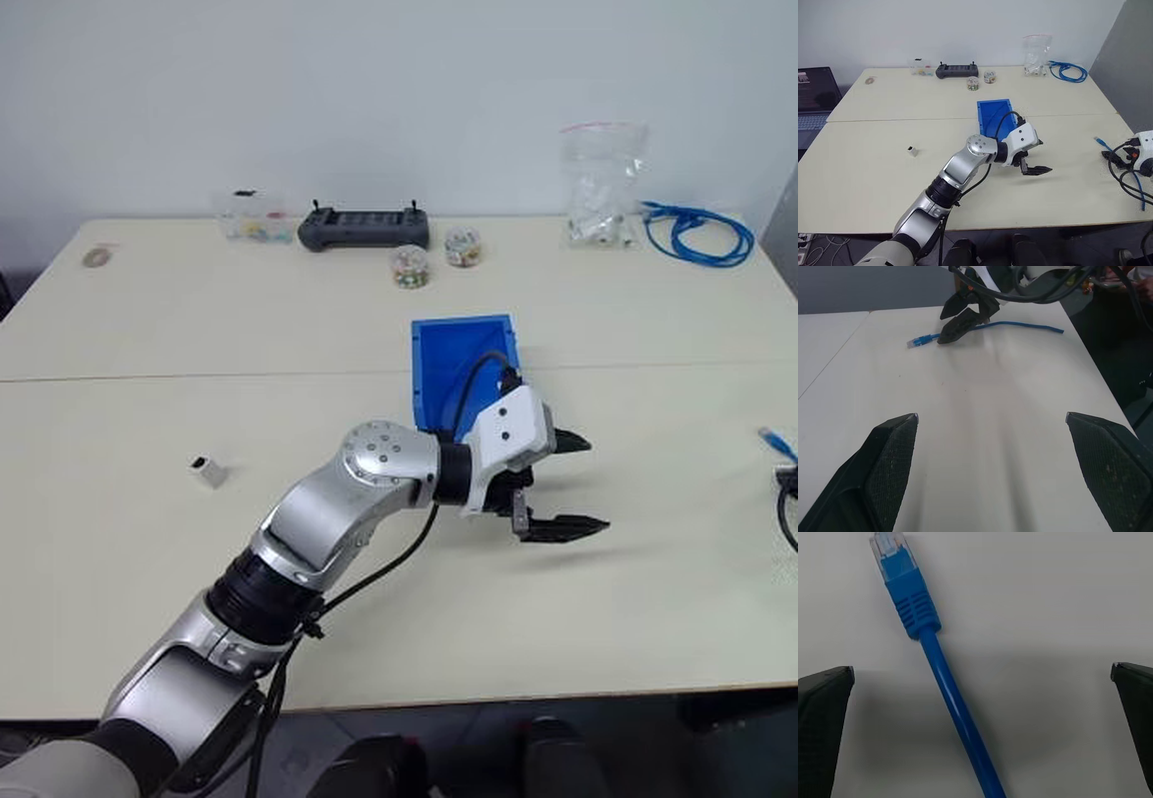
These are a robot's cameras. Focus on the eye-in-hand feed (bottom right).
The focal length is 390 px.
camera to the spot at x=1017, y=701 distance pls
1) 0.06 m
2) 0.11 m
2)
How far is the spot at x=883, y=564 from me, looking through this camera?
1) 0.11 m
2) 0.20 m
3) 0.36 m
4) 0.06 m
1)
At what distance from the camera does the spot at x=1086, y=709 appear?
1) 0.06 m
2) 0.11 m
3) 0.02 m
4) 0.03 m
2)
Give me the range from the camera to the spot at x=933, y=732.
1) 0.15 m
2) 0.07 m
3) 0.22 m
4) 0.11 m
4)
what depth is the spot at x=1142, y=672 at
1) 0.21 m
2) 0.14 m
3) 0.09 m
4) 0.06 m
3)
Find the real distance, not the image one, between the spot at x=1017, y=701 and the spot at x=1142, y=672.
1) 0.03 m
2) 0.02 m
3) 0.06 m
1)
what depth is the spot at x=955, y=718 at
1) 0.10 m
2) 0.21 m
1)
